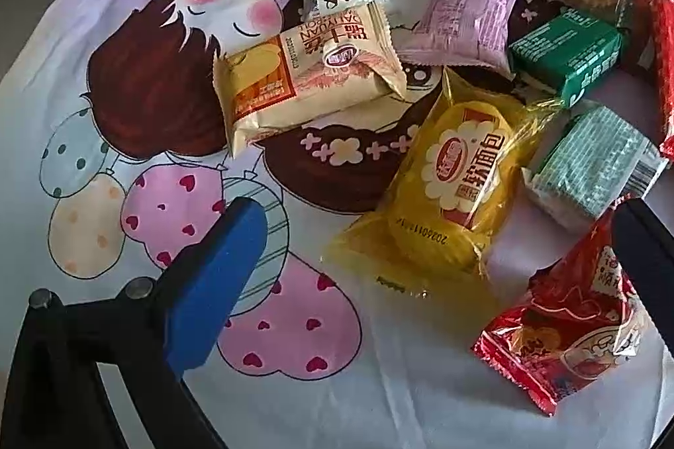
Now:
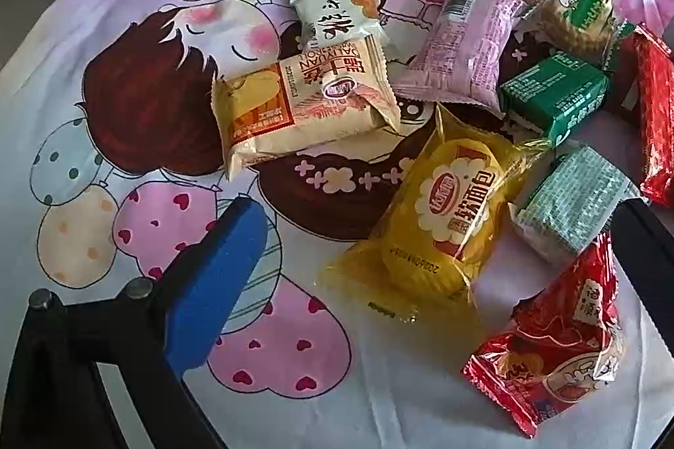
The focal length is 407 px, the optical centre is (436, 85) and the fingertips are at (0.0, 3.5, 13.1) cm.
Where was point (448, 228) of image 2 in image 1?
[457, 195]
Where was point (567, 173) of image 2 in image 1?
[582, 135]
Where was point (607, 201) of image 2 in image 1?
[625, 163]
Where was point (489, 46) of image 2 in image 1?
[496, 5]
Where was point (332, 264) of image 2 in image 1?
[339, 239]
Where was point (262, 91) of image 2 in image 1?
[263, 64]
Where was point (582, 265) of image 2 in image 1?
[600, 231]
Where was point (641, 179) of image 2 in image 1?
[660, 139]
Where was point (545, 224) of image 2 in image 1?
[561, 188]
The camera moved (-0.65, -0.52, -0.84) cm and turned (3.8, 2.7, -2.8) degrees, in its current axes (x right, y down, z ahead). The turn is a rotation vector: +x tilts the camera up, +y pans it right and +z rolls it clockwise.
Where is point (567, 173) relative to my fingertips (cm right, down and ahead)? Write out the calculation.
Same point in image 1: (582, 135)
Lens distortion: small
Without the rotation = (582, 135) rotated by (-3.8, -2.7, 2.8) degrees = (559, 168)
Parallax in x = 559 − 567 = -8 px, too small to triangulate
Depth ≈ 19.9 cm
Right of the camera ≈ 6.7 cm
Down from the camera ≈ 4.6 cm
Offset = (right, down, depth) − fingertips = (6.7, 4.6, 19.9) − (0.0, 3.5, 13.1) = (6.7, 1.1, 6.8) cm
Between the fingers? no
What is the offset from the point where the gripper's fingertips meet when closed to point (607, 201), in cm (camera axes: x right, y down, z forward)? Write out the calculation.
Same point in image 1: (625, 163)
Lens distortion: too large to triangulate
Depth ≈ 18.7 cm
Right of the camera ≈ 8.6 cm
Down from the camera ≈ 5.9 cm
Offset = (right, down, depth) − fingertips = (8.6, 5.9, 18.7) − (0.0, 3.5, 13.1) = (8.6, 2.4, 5.6) cm
Between the fingers? no
